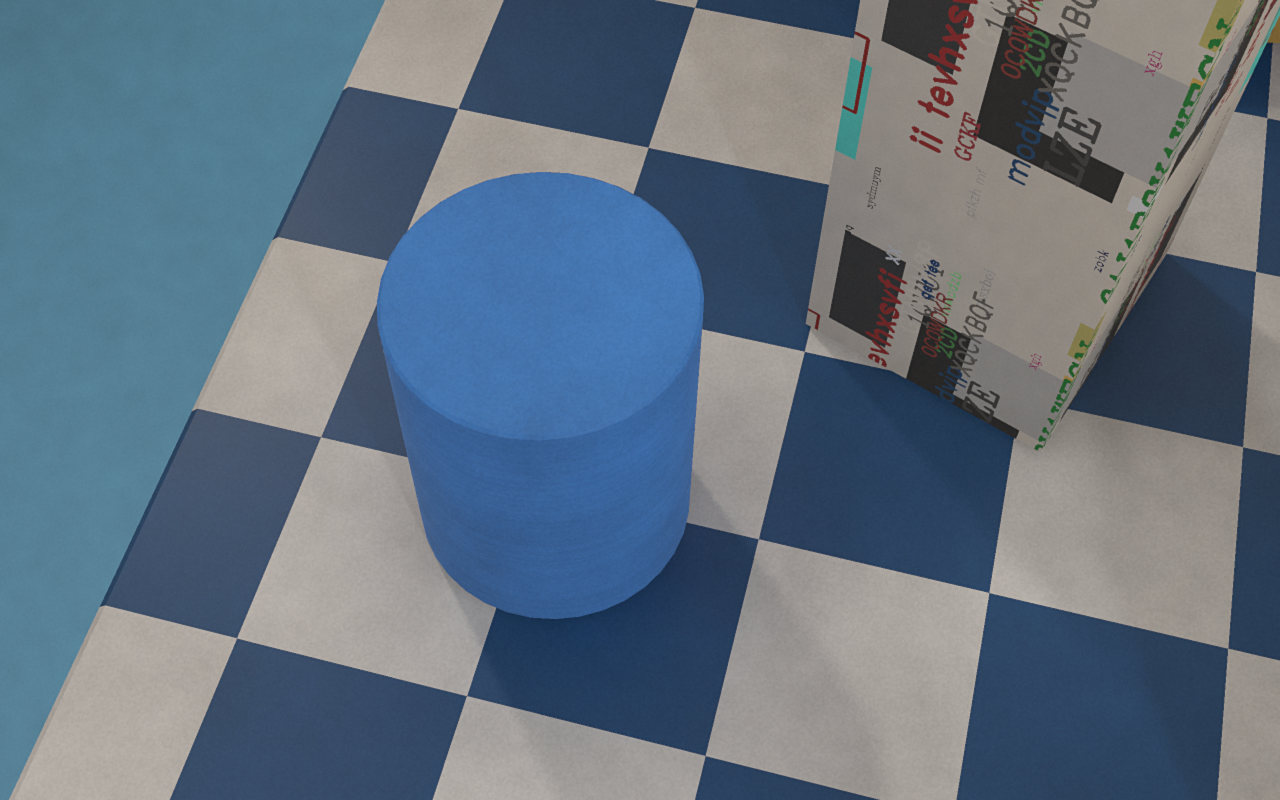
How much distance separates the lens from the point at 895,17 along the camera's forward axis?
1.008 feet

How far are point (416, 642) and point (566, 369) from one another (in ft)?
0.294

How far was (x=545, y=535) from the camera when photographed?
12.82 inches

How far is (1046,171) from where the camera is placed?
31.4 cm

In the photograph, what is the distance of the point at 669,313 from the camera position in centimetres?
30.7

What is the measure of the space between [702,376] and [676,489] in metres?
0.059

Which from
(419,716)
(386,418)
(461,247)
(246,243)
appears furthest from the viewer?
(246,243)

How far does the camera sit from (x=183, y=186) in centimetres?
156.3

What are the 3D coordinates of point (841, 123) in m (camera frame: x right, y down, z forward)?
(0.042, -0.057, 0.339)

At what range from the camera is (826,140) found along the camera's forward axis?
1.424 feet

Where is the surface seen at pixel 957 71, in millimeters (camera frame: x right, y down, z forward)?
(60, -62, 308)

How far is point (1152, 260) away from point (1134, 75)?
10.8 centimetres

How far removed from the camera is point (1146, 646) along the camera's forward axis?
35.9cm

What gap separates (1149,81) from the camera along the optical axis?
283mm

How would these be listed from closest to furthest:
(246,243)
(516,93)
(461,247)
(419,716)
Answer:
(461,247), (419,716), (516,93), (246,243)

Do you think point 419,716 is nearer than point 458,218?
No

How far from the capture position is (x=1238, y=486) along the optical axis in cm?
38.0

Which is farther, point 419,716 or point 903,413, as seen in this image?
point 903,413

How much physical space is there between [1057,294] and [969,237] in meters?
0.022

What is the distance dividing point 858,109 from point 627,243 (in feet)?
0.189

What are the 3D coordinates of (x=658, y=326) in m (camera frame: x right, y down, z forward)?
(0.003, -0.014, 0.306)

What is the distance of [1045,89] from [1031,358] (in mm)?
78

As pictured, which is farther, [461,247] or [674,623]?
[674,623]
